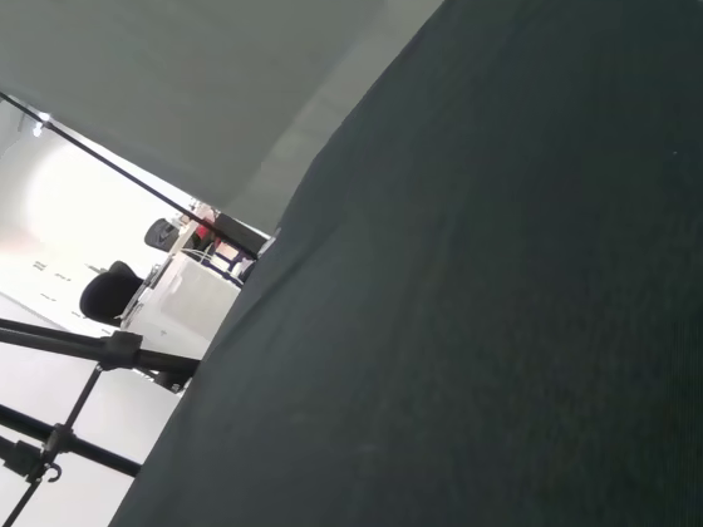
Q1. At what distance from the camera does the surface at 133,348 appear? [feet] Digits only.
A1. 2.6

Q2. What's the camera's distance to the surface at 32,374? [feet] Digits only.
A2. 9.7

Q3. How far apart are the surface at 32,374 and the surface at 68,257 in real space, point to point? [feet] Digits only.
A3. 12.4

Q4. what is distance of the surface at 55,84 to the camera
[feet] Digits only.
A4. 6.9

Q5. how far between the surface at 383,336 and the surface at 55,84
[feet] Digits only.
A5. 6.6

Q6. At what distance from the camera does the surface at 68,257 appear? [feet] Digits only.
A6. 21.4

Q7. Please give distance of the surface at 333,328 from the surface at 143,157. [feet] Digits only.
A7. 6.5

